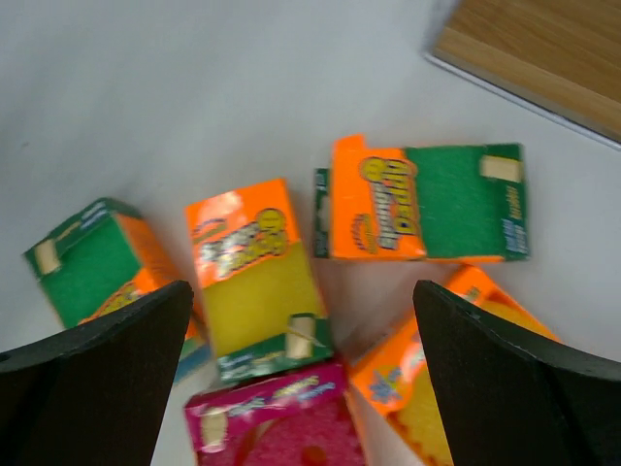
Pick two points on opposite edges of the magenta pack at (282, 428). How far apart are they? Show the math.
Actual size ≈ 9.8 cm
Endpoints: (194, 449), (349, 413)
Apparent size = √((349 − 194)² + (449 − 413)²) = 159 px
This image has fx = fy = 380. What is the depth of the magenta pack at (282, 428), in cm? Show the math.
Distance = focal length × actual size / apparent size = 380 × 9.8 / 159 = 23.4 cm
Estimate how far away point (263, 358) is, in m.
0.228
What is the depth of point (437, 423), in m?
0.217
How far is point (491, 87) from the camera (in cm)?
28.2
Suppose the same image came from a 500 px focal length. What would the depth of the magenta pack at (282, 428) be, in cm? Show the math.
Distance = focal length × actual size / apparent size = 500 × 9.8 / 159 = 30.8 cm
